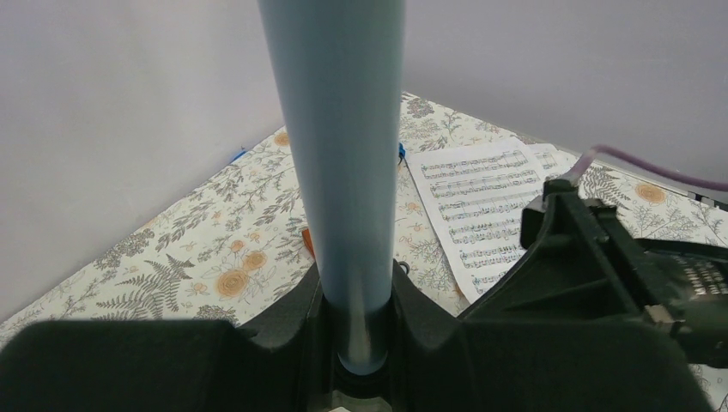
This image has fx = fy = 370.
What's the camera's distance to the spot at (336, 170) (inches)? 2.6
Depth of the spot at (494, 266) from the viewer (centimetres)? 47.7
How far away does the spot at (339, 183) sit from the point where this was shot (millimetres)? 67
